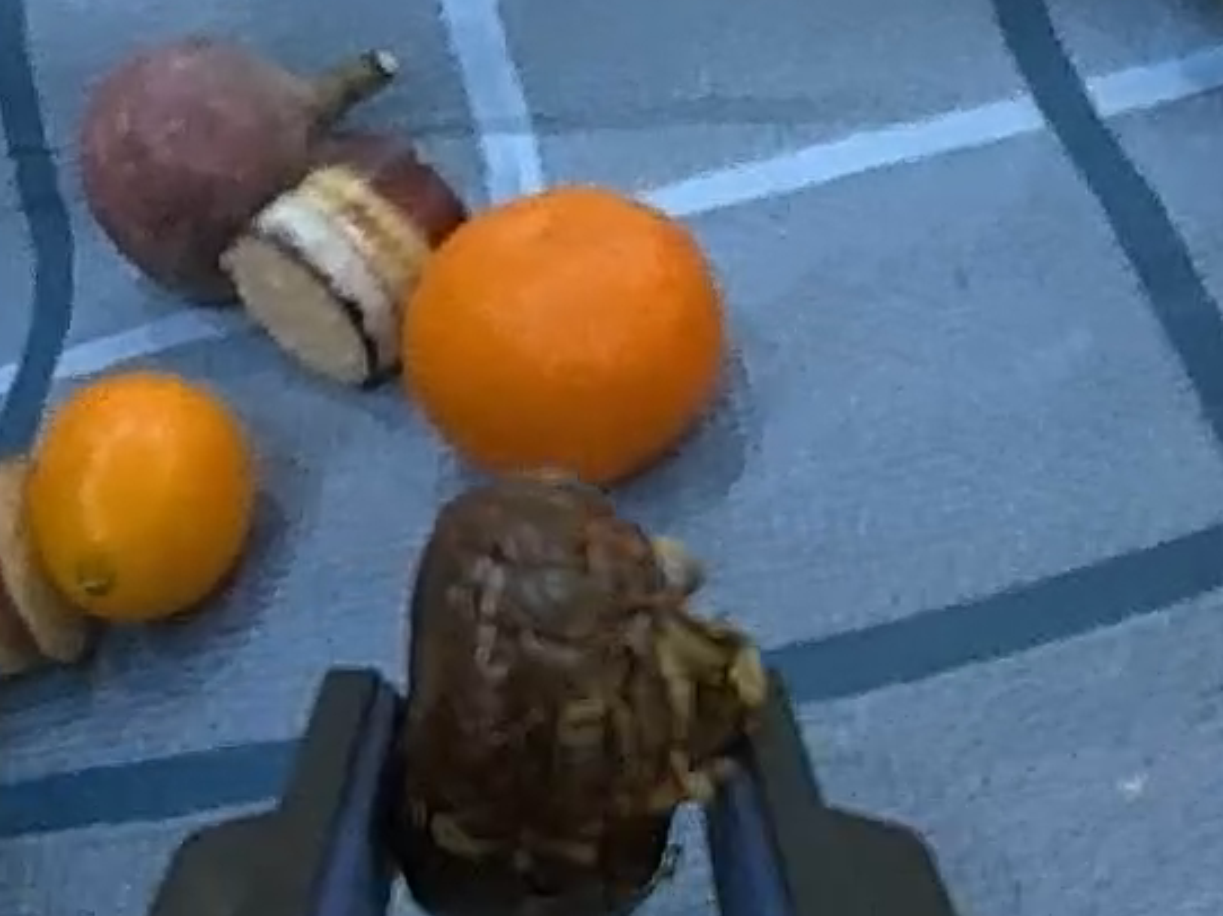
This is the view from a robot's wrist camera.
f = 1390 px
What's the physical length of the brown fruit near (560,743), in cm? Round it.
4 cm
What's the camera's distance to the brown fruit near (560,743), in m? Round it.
0.10 m
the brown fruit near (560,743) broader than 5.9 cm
No
